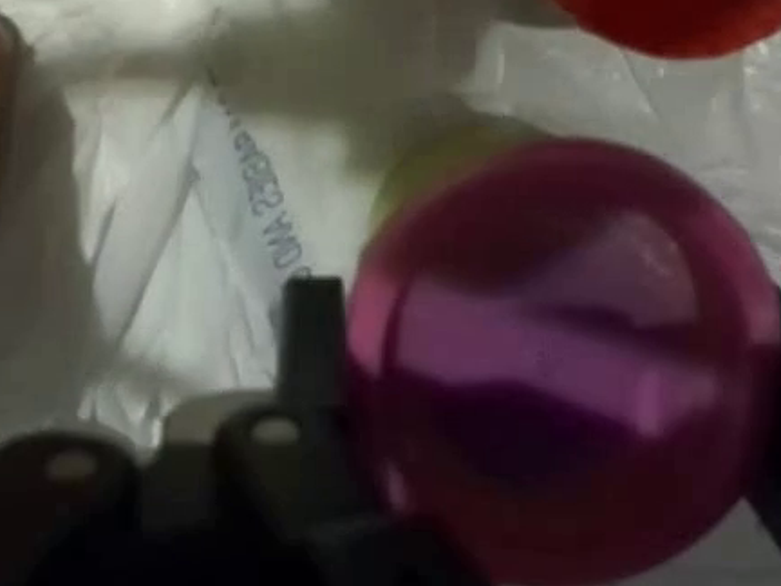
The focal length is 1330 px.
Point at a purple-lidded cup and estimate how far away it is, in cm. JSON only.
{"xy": [564, 293], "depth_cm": 15.2}
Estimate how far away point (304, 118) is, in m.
0.196
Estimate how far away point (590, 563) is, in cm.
14.9
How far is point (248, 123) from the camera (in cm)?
19.7
